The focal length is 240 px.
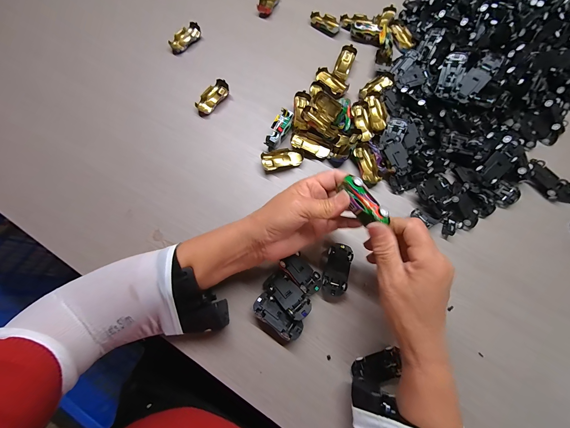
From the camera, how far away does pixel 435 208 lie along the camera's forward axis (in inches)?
13.10

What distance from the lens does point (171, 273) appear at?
258 mm

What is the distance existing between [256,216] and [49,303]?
0.231 meters

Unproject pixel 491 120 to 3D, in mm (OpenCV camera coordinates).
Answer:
(315, -143, 374)

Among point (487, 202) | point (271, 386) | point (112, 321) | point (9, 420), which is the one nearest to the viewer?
point (9, 420)

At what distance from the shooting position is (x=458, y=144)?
13.84 inches

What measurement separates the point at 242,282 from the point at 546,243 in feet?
1.428

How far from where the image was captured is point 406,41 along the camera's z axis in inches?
17.94

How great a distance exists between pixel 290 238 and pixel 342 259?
0.294ft

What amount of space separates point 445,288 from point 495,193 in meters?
0.236

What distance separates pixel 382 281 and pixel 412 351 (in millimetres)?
64

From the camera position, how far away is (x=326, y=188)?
10.83 inches

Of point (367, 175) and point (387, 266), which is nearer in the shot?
point (387, 266)

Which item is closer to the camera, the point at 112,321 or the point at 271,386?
the point at 112,321

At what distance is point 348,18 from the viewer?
46.9 centimetres

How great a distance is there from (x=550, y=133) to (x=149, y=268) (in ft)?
2.027

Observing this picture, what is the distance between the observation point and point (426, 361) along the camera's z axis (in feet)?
0.695

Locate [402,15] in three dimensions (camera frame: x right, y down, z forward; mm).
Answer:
(223, -376, 463)

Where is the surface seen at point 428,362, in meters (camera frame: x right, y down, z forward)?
(0.124, 0.128, 0.211)

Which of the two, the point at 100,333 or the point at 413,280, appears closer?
the point at 413,280

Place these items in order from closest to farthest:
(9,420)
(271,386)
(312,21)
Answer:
1. (9,420)
2. (271,386)
3. (312,21)

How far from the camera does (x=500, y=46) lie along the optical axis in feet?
1.231

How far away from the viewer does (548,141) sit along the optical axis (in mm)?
384
